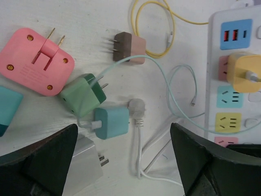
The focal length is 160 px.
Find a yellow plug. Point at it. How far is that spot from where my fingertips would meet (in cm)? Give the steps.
Where the fingertips would meet: pixel (124, 125), depth ≈ 14.8 cm
Yellow plug: pixel (243, 73), depth ≈ 18.3 cm
Forward = object depth - fingertip depth = 18.3 - 14.8 = 3.5 cm
Right of the fingertips ≈ 13.7 cm
Down from the fingertips ≈ -5.4 cm
Distance = √(forward² + right² + down²) = √(3.5² + 13.7² + (-5.4)²) = 15.1 cm
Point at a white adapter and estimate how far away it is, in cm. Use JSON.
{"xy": [88, 163], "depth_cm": 20.1}
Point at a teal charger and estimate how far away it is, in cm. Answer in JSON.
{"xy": [7, 109], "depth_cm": 14.6}
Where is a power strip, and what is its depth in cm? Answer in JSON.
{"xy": [235, 101], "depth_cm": 22.7}
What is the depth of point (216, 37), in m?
0.21
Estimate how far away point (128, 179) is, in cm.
28.6
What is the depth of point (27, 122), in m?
0.18
